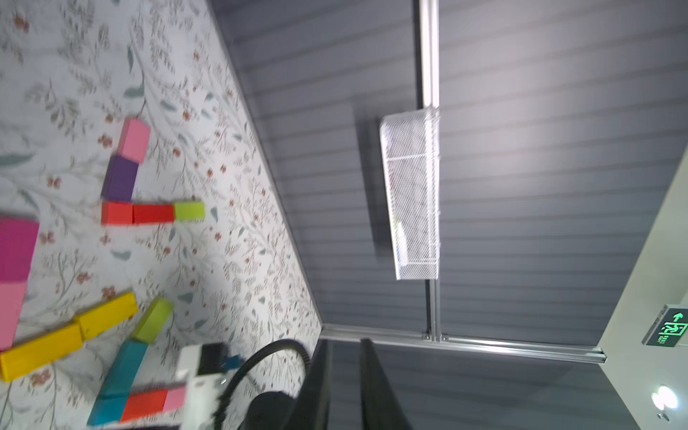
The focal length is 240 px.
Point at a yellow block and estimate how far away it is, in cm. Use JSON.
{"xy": [104, 317], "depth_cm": 31.3}
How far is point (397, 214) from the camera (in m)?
0.599
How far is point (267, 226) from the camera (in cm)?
68.6
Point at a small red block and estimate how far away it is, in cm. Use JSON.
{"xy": [149, 214], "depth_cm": 37.2}
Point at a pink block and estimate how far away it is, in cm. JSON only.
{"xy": [134, 136], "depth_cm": 35.9}
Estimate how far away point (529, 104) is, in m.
0.507
